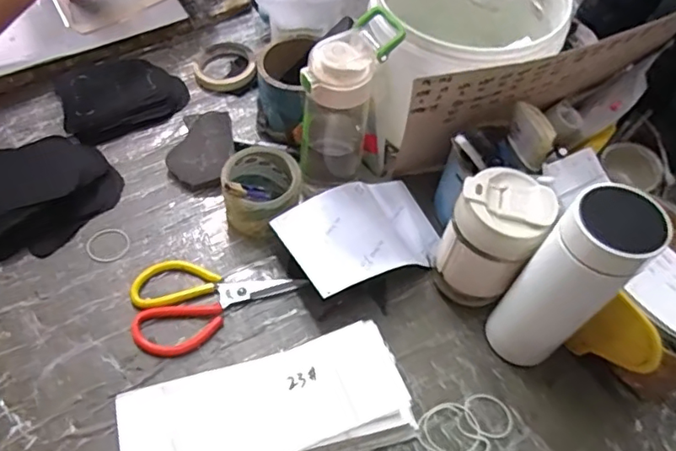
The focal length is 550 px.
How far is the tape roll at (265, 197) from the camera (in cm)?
65.7
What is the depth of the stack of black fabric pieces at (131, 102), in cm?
79.8
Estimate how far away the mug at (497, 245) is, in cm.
55.3
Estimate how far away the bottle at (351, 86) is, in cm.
60.8
